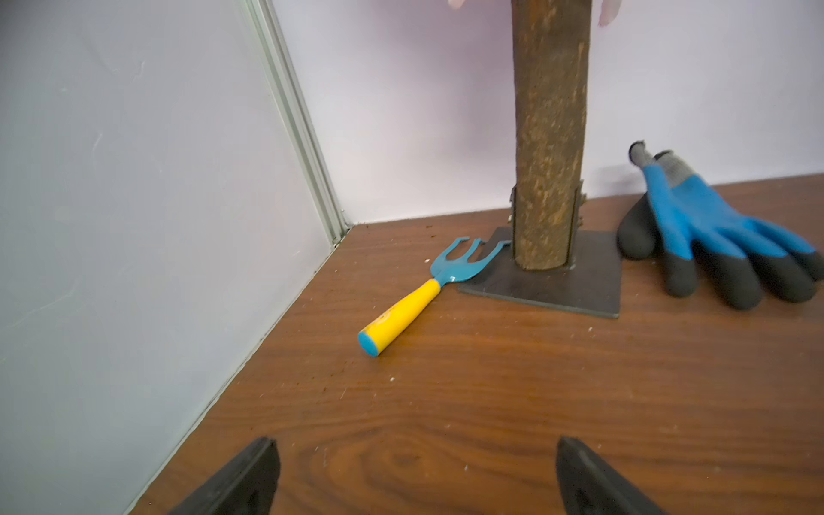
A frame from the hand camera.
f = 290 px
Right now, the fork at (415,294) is 206 mm from the gripper tips.
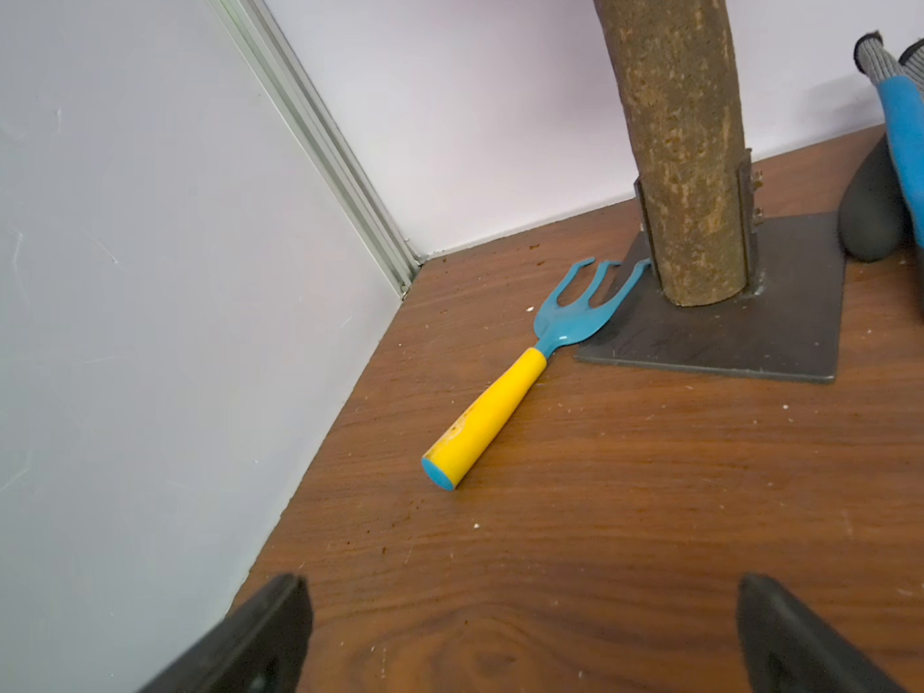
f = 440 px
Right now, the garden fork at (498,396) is 191 mm from the gripper tips.
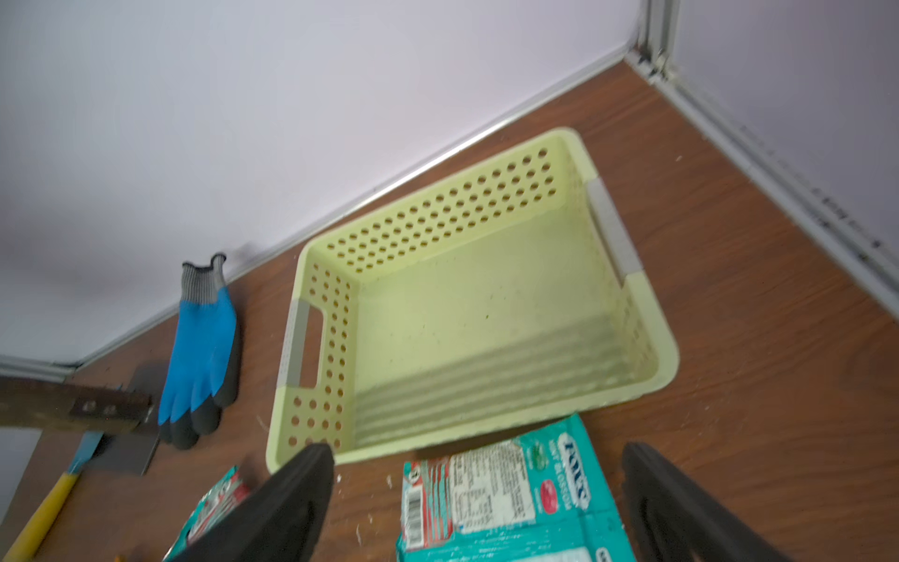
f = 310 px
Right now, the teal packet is 162 mm from the gripper tips.
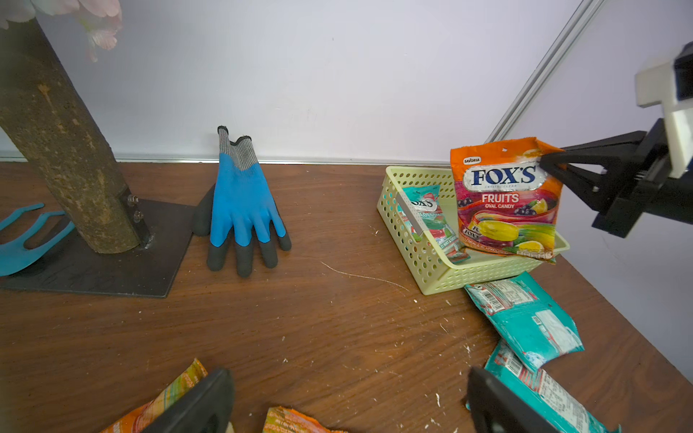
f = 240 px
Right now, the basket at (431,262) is 281 mm from the gripper tips.
